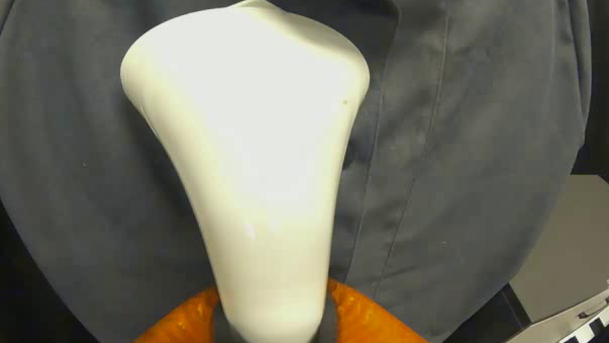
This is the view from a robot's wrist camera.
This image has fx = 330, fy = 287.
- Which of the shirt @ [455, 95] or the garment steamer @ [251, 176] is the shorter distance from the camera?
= garment steamer
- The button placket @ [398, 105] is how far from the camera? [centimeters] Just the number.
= 17.1
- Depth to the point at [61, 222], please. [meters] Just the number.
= 0.158
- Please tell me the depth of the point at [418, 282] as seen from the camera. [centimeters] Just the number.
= 24.7
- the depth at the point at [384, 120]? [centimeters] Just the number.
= 17.5
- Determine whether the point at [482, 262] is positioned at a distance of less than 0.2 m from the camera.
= No.
